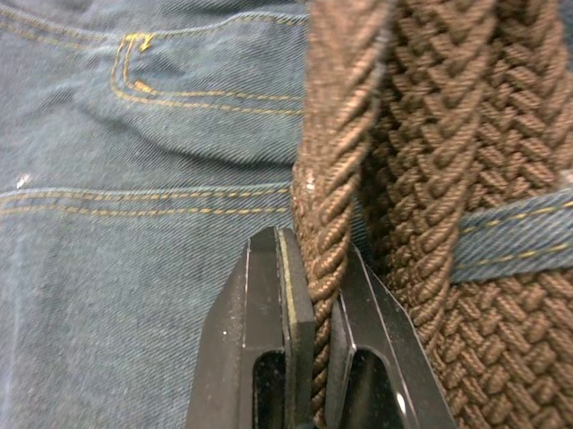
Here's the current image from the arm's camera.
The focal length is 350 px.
<question>What depth would a depth sensor at the camera report for the point at (54, 28) in metres?</question>
<answer>approx. 0.175 m</answer>
<question>How much more distant than the point at (543, 107) is the point at (54, 242) in metres?</question>
<answer>approx. 0.061 m</answer>
<question>Is the point at (71, 78) in excess of 0.35 m from the lens? Return a boolean.</question>
<answer>false</answer>
<question>How far would I have to move to get from the point at (71, 78) to the point at (426, 361) in a straight line in metres?</question>
<answer>approx. 0.185 m</answer>
<question>Relative to the camera, is the point at (158, 164) farther off than the point at (426, 361)? Return a boolean.</question>
<answer>true</answer>
<question>Give the depth of the point at (465, 268) relative to the camera. (Unit: metres)</question>
<answer>approx. 0.072 m</answer>
<question>Estimate the distance that separates the point at (465, 268) and the point at (543, 107). (Unit: metres)</question>
<answer>approx. 0.036 m</answer>
<question>Taking depth into account, what's the distance between the point at (54, 242) and the point at (158, 164) in metres?</question>
<answer>approx. 0.049 m</answer>
